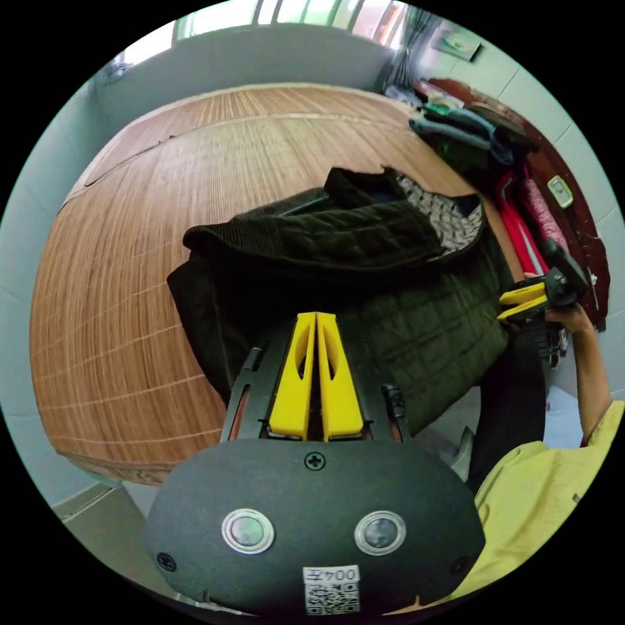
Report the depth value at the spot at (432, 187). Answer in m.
0.371
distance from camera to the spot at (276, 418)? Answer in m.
0.063
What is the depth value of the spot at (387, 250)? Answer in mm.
206
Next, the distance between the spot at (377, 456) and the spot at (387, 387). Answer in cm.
3.4
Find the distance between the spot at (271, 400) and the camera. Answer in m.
0.070
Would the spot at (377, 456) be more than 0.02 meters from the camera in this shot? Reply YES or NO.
YES
